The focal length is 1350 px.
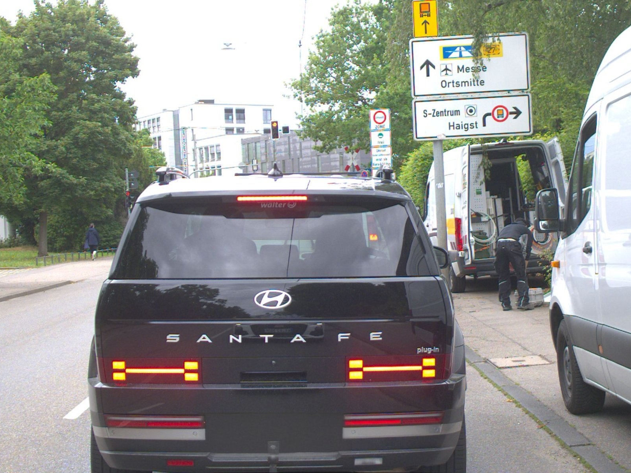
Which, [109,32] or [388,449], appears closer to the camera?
[388,449]

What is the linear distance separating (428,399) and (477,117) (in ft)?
56.3

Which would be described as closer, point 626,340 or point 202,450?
point 202,450

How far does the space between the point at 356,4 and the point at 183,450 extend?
57.3 m

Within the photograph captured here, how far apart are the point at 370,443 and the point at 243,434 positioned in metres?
0.57

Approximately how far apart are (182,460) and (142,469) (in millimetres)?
181

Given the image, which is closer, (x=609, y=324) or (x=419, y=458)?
(x=419, y=458)

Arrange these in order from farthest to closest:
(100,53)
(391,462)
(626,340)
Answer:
1. (100,53)
2. (626,340)
3. (391,462)

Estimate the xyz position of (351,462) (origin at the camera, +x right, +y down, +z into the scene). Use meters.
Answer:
(0.16, 1.00, 6.02)

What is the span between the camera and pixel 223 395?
6.06 m

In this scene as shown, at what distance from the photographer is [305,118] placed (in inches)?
2550

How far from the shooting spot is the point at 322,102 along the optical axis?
62127 mm

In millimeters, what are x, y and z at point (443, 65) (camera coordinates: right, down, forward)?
(2165, -2892, 22937)

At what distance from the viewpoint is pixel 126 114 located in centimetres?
5895

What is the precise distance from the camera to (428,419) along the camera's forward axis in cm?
609

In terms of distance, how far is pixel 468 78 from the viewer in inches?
901

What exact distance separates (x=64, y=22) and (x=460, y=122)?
130ft

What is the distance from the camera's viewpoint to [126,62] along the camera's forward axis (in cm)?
5964

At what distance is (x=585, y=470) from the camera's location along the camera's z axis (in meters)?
8.06

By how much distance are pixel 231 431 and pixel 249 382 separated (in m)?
0.23

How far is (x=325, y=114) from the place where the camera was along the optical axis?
67.3 metres

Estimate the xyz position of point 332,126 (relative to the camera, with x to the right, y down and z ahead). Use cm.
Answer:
(80, -520, 6410)

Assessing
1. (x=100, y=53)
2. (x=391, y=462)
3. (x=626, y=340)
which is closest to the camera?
(x=391, y=462)
